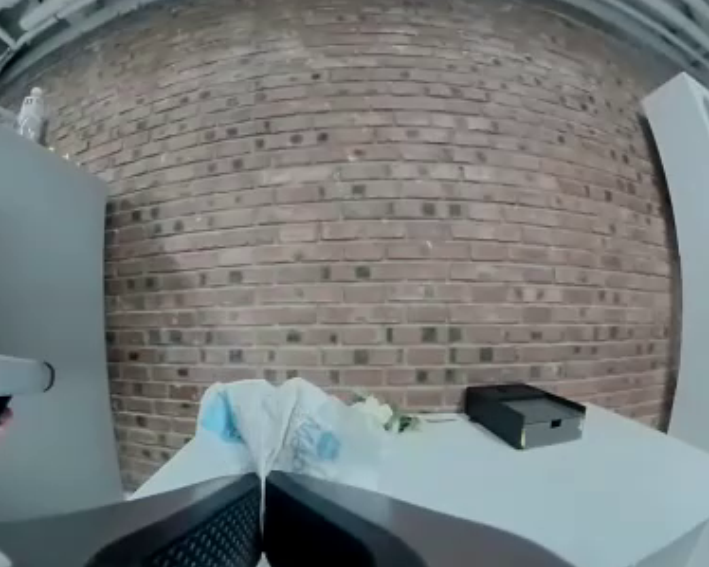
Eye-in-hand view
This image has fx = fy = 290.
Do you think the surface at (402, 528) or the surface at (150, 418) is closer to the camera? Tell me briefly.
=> I'd say the surface at (402, 528).
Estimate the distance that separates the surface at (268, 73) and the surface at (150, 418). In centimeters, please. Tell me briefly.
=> Estimated: 124.1 centimeters.
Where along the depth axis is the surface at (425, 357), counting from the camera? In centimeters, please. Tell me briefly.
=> The depth is 81.6 centimeters.
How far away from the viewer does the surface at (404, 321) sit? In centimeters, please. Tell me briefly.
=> Roughly 81.9 centimeters from the viewpoint.
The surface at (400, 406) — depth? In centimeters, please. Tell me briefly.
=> Looks like 79.6 centimeters.
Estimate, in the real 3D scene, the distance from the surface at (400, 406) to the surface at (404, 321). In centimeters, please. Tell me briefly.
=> Around 24.6 centimeters, point to point.
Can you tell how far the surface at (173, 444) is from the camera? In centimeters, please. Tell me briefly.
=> 70.1 centimeters, roughly.
